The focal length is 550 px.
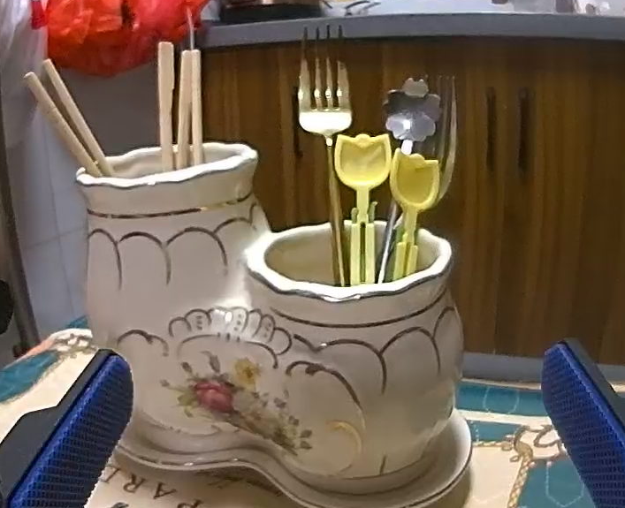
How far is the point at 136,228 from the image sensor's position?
206mm

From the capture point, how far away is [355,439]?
0.19 metres

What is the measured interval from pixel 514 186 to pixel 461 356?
2.794ft

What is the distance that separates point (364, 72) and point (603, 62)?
464 mm

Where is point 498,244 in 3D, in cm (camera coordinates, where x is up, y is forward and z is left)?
(1.6, 103.3, -36.5)

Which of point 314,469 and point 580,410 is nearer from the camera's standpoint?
point 580,410

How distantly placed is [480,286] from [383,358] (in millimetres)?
949

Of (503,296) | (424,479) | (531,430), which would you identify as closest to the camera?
(424,479)

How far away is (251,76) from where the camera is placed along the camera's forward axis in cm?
113.1

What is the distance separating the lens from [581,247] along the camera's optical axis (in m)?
0.96

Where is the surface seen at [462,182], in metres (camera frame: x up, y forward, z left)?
(0.137, 1.022, -0.291)

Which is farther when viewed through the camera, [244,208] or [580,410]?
[244,208]

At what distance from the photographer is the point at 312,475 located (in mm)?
214

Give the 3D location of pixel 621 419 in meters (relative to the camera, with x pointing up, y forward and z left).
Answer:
(-0.031, 0.083, -0.054)

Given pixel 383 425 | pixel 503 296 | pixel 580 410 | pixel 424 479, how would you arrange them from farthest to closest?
1. pixel 503 296
2. pixel 424 479
3. pixel 383 425
4. pixel 580 410

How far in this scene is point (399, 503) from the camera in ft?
0.68

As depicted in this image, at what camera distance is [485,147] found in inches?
38.58

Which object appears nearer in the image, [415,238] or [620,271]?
[415,238]

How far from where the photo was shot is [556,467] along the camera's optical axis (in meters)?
0.24

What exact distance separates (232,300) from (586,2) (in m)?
1.39

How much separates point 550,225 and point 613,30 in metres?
0.39

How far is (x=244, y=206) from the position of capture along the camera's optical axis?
22.7 centimetres

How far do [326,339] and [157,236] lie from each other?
7.6 centimetres
